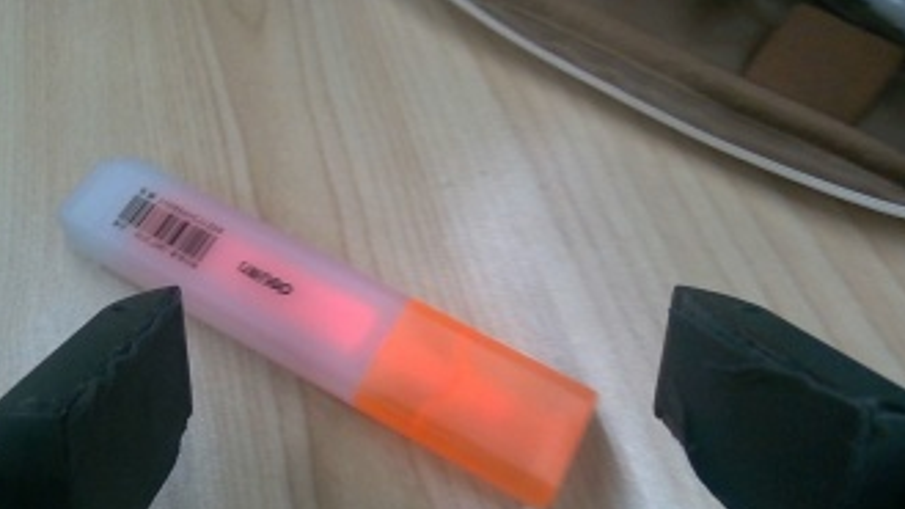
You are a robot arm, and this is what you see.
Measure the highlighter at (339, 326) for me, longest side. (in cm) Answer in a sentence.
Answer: I'd guess 12.2 cm.
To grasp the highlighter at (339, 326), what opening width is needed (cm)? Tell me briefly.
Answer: The highlighter at (339, 326): about 2.4 cm.
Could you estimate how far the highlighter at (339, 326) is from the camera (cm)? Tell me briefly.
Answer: Maybe 11.7 cm.
